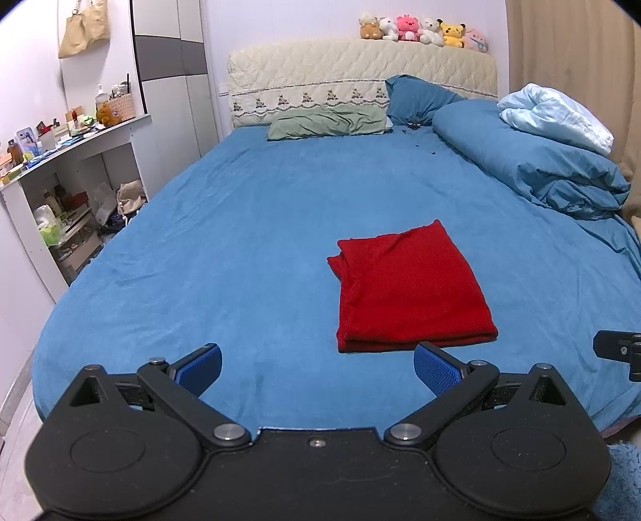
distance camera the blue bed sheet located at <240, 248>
58.2 cm.
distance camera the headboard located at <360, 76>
153.5 cm.
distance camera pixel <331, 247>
55.9 cm.
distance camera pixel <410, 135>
134.2 cm.
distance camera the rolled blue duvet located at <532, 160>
62.0 cm.
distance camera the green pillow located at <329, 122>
138.4 cm.
